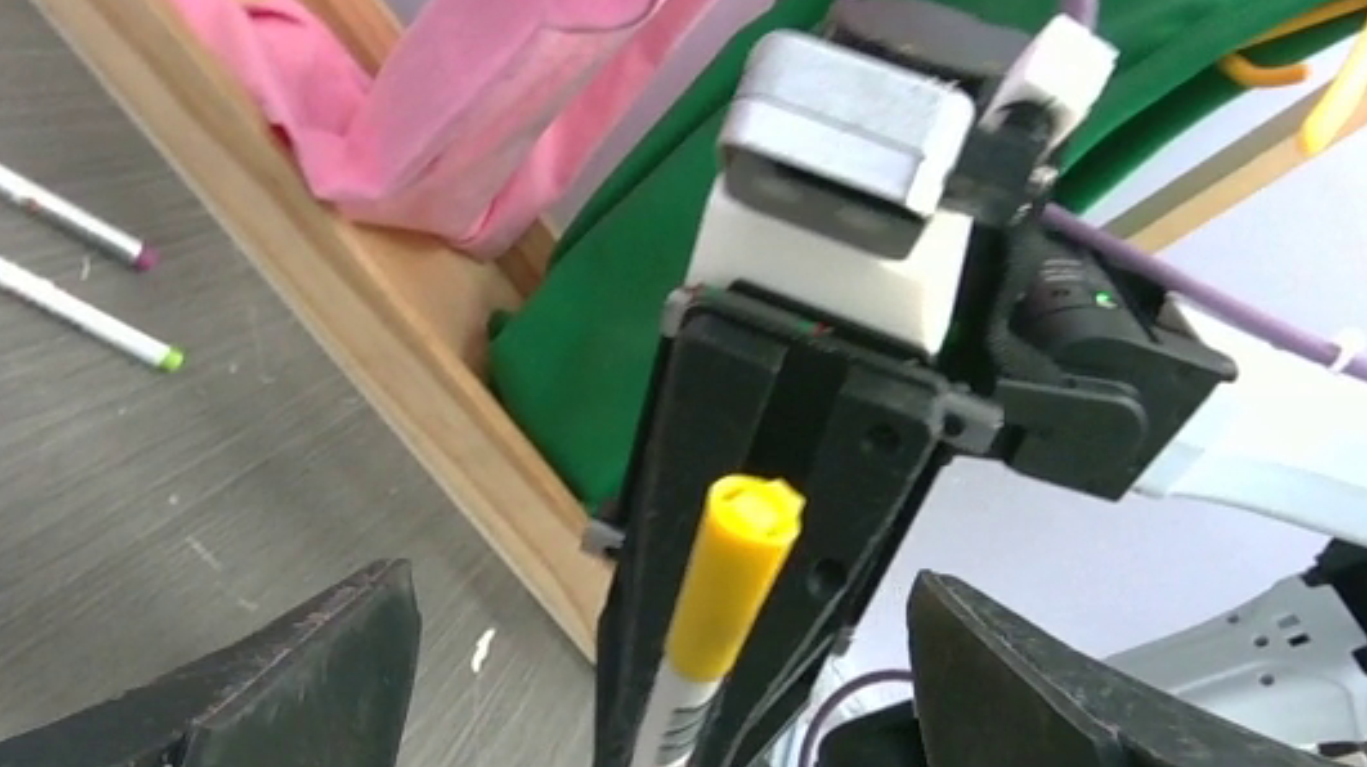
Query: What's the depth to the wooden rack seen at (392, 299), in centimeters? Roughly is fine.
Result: 51
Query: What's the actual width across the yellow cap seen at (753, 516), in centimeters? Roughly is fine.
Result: 1
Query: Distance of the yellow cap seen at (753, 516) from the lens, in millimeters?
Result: 130
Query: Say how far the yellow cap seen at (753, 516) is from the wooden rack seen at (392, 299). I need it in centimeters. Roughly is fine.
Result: 42
